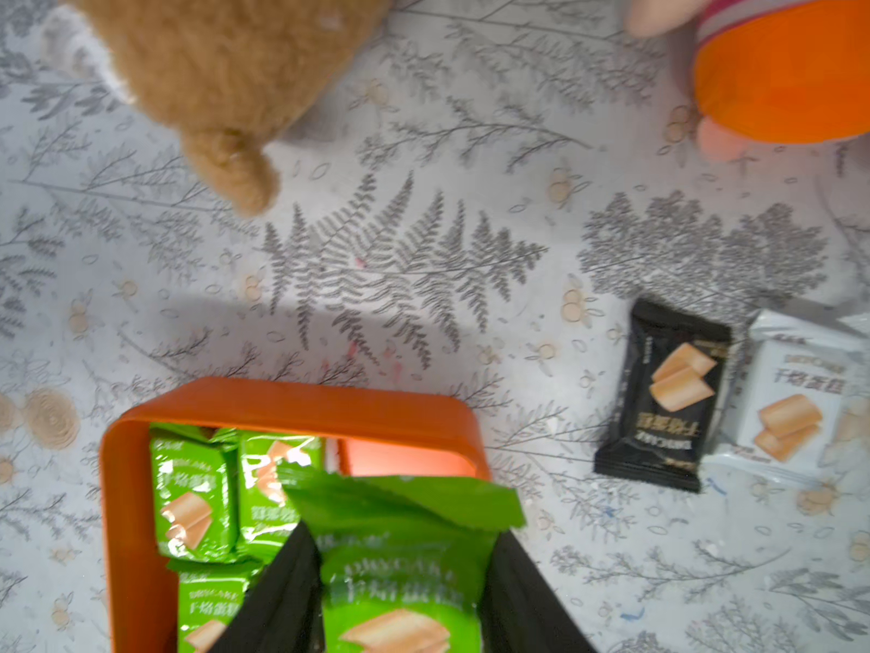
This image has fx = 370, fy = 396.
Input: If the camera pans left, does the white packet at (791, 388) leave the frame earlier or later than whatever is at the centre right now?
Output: earlier
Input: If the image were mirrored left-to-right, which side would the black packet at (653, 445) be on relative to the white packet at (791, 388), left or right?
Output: right
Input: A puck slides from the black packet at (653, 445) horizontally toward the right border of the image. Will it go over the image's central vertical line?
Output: no
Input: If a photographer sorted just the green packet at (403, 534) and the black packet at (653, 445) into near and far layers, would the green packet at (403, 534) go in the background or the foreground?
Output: the foreground
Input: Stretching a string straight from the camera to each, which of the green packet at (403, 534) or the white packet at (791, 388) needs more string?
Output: the white packet
